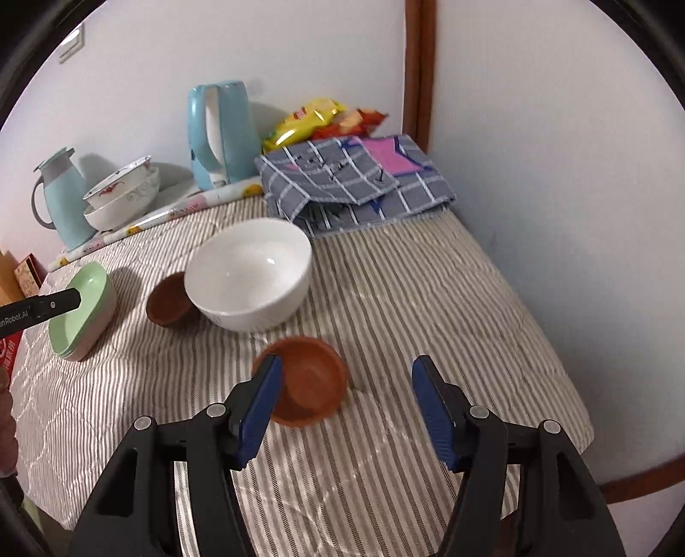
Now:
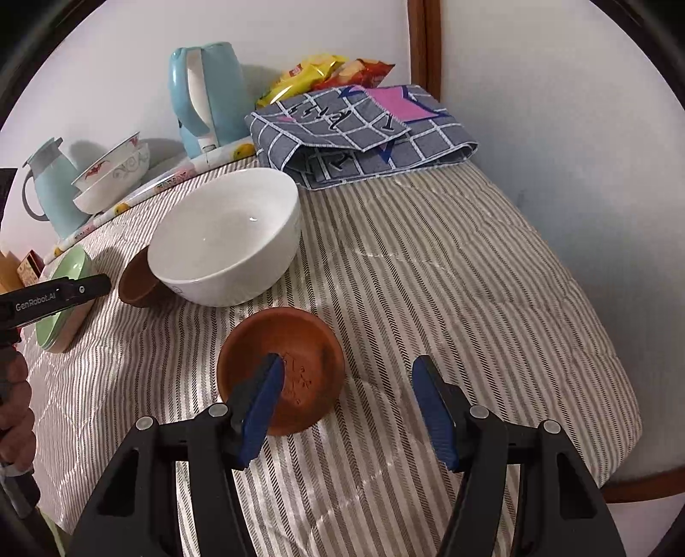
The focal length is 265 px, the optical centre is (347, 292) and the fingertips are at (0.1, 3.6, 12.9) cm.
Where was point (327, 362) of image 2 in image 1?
[332, 377]
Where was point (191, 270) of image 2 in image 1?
[222, 302]
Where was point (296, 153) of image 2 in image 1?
[304, 206]
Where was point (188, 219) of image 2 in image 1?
[214, 256]
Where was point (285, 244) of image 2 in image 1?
[300, 288]
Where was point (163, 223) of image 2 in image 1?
[194, 257]
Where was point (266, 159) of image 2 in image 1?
[274, 204]
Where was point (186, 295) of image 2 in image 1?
[217, 321]
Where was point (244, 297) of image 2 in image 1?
[264, 326]
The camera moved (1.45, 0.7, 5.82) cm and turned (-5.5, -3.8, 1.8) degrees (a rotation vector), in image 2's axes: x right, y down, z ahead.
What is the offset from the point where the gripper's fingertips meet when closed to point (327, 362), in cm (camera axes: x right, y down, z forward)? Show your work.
In image 1: (332, 377)
Lens distortion: small
With the camera's turn undone = (332, 377) rotated by (5.5, 3.8, -1.8) degrees = (352, 350)
Shift in x = 352 − 327 = 25 px
Pixels from centre = 352 − 347 = 5 px
Depth = (focal length × move right − pixels from centre × move ahead) / shift = (265 × 1.45 − 5 × 5.82) / 25 = (384.25 − 29.1) / 25 = 355.15 / 25 = 14.2 cm
Right of the camera ≈ -1.1 cm
Down from the camera ≈ 3.9 cm
From the fingertips = (right, down, depth) − fingertips = (-1.1, 3.9, 14.2) − (0.1, 3.6, 12.9) = (-1.2, 0.3, 1.3) cm
Would closing now pinch that exact spot? maybe
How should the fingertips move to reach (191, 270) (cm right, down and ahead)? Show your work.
In image 1: (222, 302)
Lens distortion: too large to triangulate
Estimated depth ≈ 17.9 cm
Right of the camera ≈ -12.2 cm
Down from the camera ≈ -1.7 cm
From the fingertips = (right, down, depth) − fingertips = (-12.2, -1.7, 17.9) − (0.1, 3.6, 12.9) = (-12.3, -5.3, 5.0) cm
Would closing now pinch that exact spot? no
